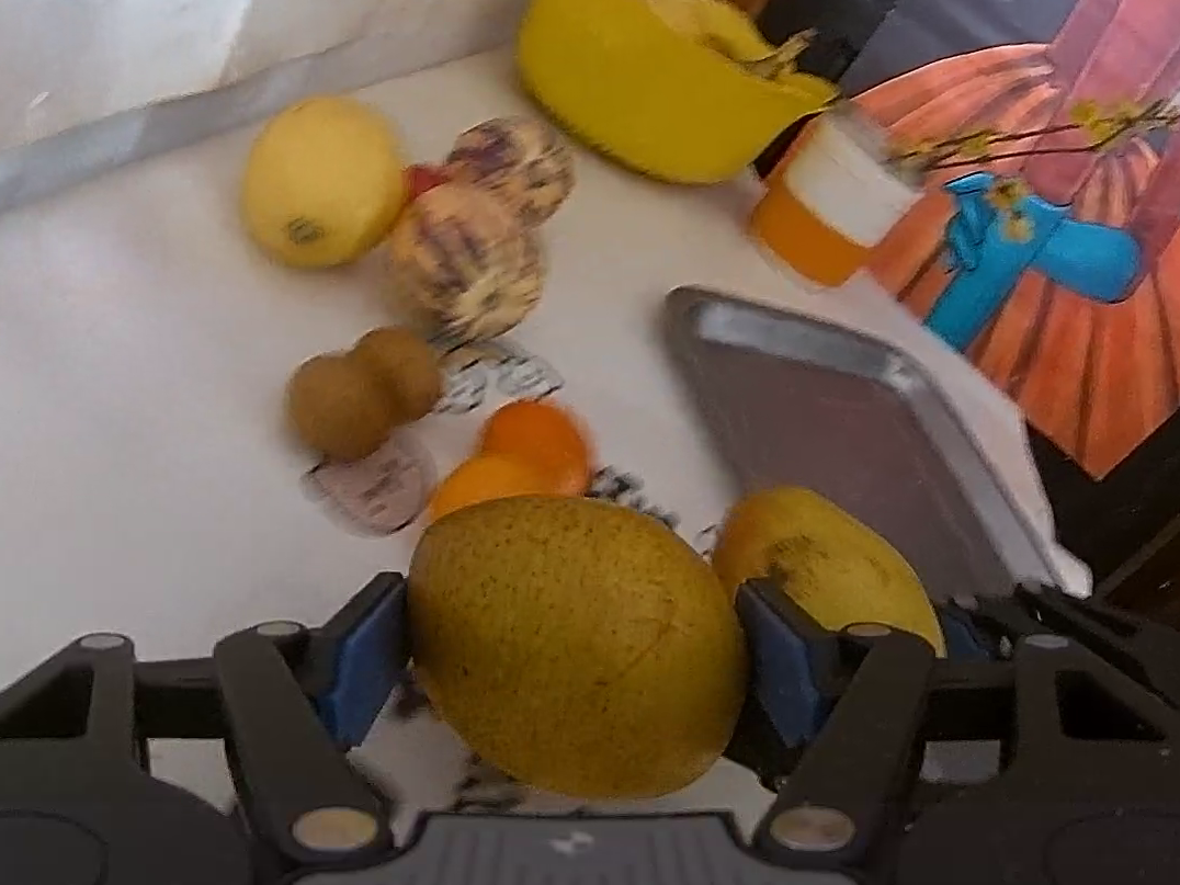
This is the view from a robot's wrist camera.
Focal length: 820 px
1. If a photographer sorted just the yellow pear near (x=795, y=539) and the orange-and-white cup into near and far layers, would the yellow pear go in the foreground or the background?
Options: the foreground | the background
the foreground
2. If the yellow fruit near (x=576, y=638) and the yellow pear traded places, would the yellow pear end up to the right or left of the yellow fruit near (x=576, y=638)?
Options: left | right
left
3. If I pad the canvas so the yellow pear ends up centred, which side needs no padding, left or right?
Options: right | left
left
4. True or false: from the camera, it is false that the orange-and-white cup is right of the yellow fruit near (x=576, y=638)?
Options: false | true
false
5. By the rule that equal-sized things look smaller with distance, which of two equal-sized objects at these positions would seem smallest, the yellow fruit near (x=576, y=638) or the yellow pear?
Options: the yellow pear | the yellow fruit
the yellow pear
